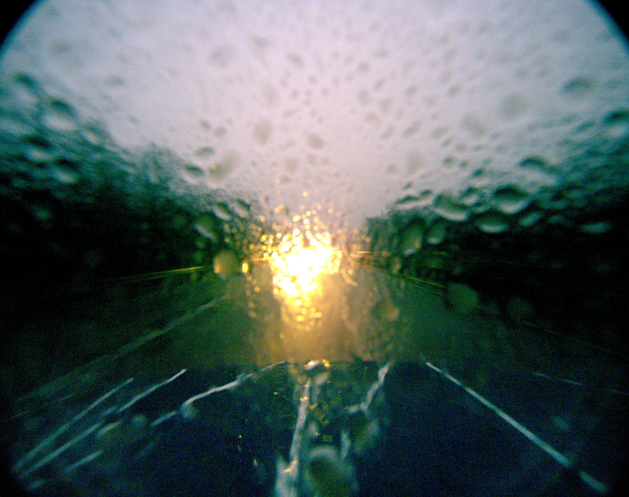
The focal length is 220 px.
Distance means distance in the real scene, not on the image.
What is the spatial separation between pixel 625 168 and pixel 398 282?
110 ft

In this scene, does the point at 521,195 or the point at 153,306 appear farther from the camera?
the point at 521,195

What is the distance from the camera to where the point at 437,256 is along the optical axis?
11.0 m

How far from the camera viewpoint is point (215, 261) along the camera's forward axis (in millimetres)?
25544

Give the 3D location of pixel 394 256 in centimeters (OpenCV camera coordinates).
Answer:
(609, 42, 1717)

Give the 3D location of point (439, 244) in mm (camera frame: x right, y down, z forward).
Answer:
(31553, -1638, 56413)

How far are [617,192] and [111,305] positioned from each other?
4411 centimetres

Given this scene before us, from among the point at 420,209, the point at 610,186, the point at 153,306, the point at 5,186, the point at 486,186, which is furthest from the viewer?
the point at 420,209

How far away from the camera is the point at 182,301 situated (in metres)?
7.96

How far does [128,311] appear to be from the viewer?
6.77 m

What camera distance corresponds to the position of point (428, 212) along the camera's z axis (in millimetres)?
77651

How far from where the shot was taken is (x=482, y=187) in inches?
1854

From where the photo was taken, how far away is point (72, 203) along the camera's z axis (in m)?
24.3

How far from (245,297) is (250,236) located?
217 ft

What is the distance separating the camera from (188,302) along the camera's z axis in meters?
7.77

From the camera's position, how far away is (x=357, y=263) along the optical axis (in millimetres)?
25432

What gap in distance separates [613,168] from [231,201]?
62.7 metres

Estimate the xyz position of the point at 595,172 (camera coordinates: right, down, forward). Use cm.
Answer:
(3172, -884, 2504)

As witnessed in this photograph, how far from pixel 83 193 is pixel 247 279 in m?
25.3

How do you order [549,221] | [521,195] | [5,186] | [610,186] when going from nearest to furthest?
[5,186], [610,186], [549,221], [521,195]

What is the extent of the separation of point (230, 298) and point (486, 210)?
53.0 m

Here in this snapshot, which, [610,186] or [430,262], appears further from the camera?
[610,186]
